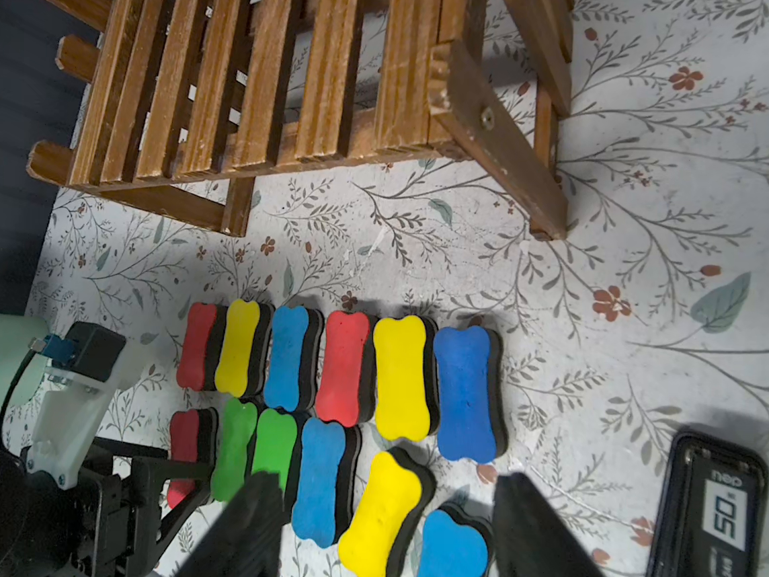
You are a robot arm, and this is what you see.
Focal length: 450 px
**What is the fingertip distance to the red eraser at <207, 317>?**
I'd put it at 351 mm.

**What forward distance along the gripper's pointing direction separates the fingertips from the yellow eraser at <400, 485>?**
122 mm in the pointing direction.

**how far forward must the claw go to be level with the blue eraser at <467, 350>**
Approx. 152 mm.

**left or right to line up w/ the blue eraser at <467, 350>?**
Right for the blue eraser at <467, 350>.

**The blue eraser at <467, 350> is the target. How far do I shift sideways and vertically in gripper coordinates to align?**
To center the blue eraser at <467, 350> on the tool axis, the gripper moves 44 mm to the right and 89 mm down.

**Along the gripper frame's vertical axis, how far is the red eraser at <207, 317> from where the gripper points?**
In the tool frame, the vertical correction needed to align with the red eraser at <207, 317> is 152 mm down.

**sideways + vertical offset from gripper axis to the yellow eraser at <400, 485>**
Aligning the claw with the yellow eraser at <400, 485> in the gripper's own frame takes 4 mm to the right and 161 mm down.

